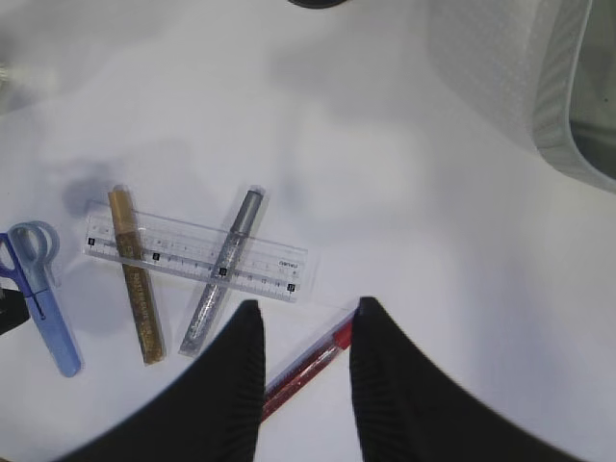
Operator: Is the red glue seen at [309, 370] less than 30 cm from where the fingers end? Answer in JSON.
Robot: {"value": true}
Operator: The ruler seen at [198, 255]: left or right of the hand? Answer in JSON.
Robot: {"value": "left"}
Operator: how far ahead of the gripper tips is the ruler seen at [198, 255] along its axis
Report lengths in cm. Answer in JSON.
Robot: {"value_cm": 20.3}
